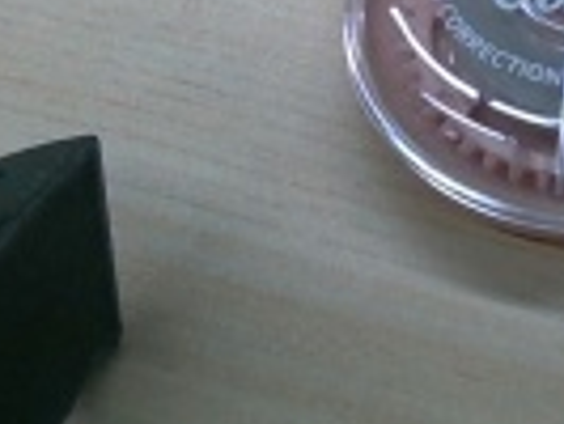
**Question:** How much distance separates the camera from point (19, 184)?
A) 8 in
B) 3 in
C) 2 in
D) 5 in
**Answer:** B) 3 in

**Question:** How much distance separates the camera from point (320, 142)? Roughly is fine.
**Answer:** 4 in

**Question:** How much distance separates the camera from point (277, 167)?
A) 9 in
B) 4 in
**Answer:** B) 4 in

